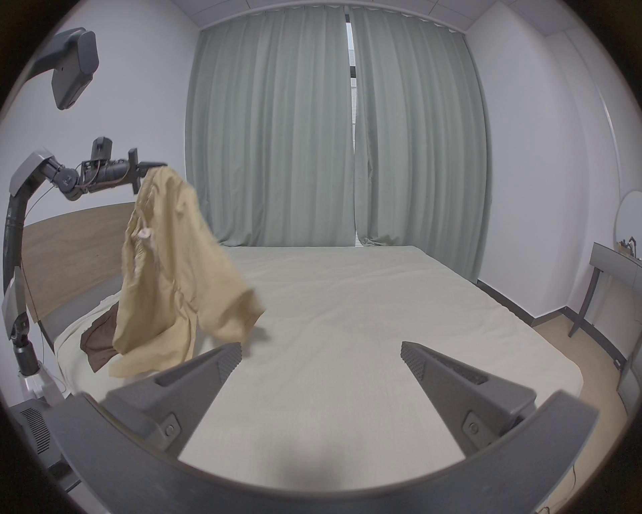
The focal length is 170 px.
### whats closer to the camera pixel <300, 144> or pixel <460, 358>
Pixel <460, 358>.

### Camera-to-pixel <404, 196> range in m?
1.31 m.

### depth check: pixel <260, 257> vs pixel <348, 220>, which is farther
Pixel <348, 220>.

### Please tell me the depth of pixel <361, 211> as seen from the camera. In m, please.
1.39 m.

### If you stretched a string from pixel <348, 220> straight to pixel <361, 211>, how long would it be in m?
0.13 m.

